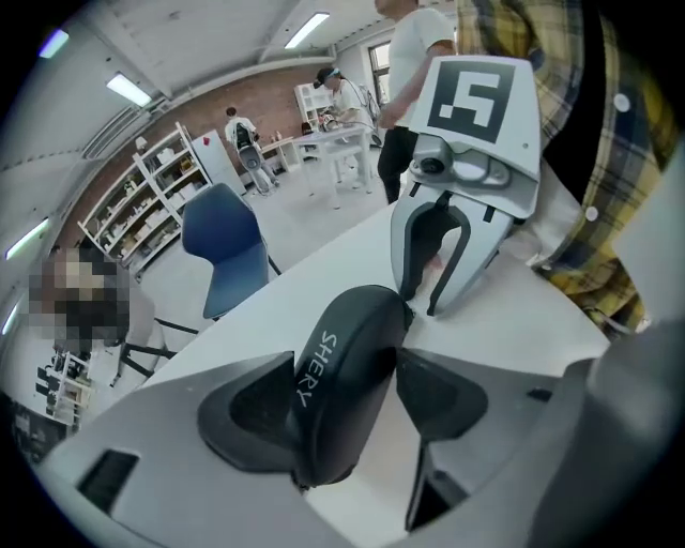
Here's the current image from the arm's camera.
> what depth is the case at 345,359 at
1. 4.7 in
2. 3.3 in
2
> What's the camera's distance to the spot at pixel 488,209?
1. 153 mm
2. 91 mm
2
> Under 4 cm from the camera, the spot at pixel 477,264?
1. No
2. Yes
1
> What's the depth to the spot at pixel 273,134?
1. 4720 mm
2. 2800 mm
2
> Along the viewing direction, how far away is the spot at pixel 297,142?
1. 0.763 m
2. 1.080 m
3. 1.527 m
3
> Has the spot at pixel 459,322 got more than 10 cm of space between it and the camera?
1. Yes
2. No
1
